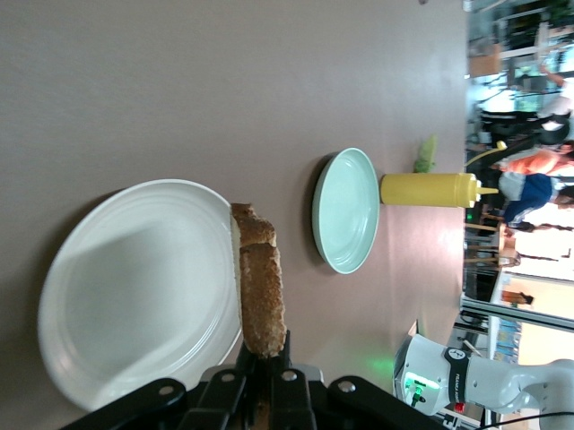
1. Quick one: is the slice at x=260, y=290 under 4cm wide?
yep
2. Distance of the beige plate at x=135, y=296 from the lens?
28.2cm
